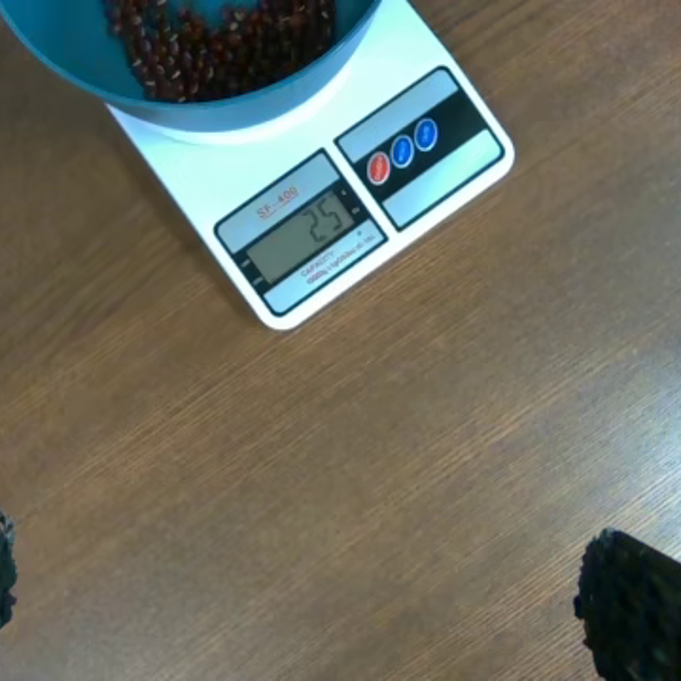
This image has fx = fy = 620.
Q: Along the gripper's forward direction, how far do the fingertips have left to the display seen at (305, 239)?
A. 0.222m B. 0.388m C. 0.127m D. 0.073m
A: A
